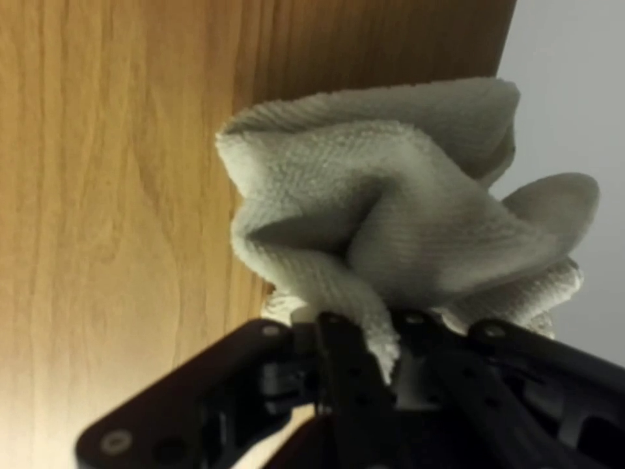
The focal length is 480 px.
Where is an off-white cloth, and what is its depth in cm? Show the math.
Location: (375, 230)
Endpoints: (236, 253), (597, 197)
Span in the image = sqrt((597 - 236)**2 + (253 - 197)**2) = 365 px
Physical span ~ 10.6 cm
Distance from the camera = focal length * physical span / span in the image = 480 * 10.6 / 365 = 13.9 cm
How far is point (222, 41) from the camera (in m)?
0.146
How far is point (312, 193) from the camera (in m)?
0.137
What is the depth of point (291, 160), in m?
0.132
